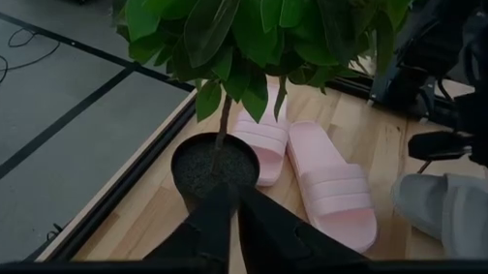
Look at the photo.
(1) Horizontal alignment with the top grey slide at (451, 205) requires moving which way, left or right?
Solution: My answer: right.
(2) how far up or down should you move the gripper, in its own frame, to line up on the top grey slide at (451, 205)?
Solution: The top grey slide at (451, 205) is 155 mm down.
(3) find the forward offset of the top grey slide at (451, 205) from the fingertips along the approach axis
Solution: Approximately 257 mm.
